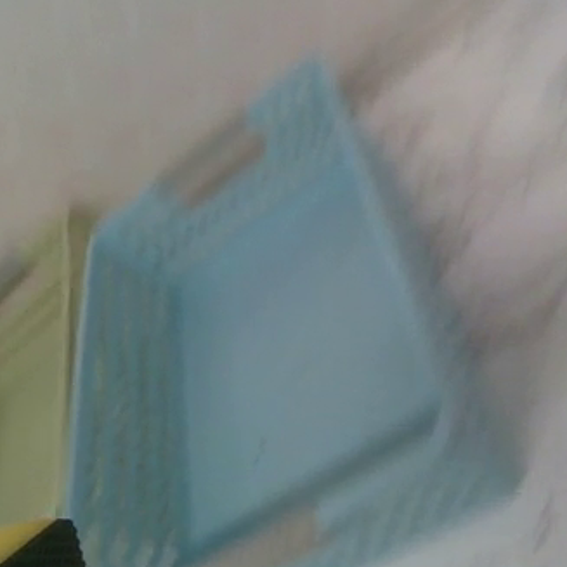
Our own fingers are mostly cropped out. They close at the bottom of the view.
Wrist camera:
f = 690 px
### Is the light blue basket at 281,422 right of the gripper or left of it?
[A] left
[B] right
[A] left

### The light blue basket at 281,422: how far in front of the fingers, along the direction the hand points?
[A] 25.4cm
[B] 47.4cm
[A] 25.4cm

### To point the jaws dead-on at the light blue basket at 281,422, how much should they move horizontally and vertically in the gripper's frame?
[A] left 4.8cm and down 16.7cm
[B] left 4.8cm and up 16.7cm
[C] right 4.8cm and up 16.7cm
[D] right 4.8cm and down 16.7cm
[A] left 4.8cm and down 16.7cm

